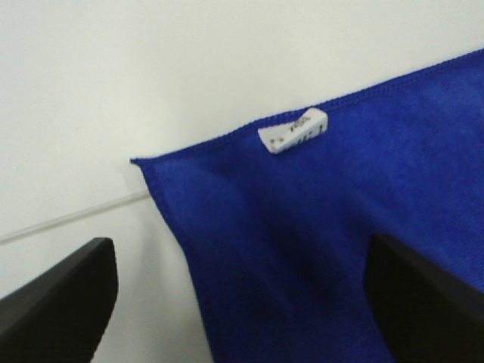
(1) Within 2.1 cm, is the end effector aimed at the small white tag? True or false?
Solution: false
